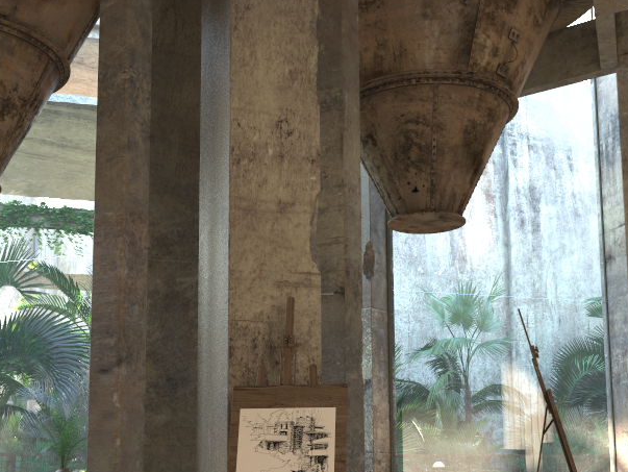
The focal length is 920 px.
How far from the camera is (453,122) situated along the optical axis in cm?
938

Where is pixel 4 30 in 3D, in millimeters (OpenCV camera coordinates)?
(-2685, -1764, 8139)

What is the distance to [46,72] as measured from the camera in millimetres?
8637

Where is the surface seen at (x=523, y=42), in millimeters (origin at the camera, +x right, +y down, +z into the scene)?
(2115, -1937, 9621)

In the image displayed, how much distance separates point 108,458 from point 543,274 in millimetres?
52354

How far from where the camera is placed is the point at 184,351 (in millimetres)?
9392

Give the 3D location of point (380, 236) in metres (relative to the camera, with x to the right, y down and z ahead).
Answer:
(0.90, 0.01, 12.51)

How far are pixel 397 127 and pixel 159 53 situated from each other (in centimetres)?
266

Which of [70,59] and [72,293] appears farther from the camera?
[72,293]

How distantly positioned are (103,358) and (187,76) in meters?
3.98

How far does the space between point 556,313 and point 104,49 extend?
50802mm

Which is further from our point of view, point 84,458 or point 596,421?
point 596,421

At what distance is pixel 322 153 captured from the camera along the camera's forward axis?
26.4 feet

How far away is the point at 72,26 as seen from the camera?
8.78 meters

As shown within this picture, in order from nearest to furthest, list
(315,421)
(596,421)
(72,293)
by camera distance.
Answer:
(315,421)
(72,293)
(596,421)

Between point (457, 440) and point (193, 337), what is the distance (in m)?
40.1

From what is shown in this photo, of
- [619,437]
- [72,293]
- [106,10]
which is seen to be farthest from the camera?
[72,293]

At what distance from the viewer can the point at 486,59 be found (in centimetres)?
936

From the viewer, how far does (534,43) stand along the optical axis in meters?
9.84

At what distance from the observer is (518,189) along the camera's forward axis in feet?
185

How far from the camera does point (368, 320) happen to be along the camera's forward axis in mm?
12022

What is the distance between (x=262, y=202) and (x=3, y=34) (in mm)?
3485

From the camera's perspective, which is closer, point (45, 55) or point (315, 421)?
point (315, 421)
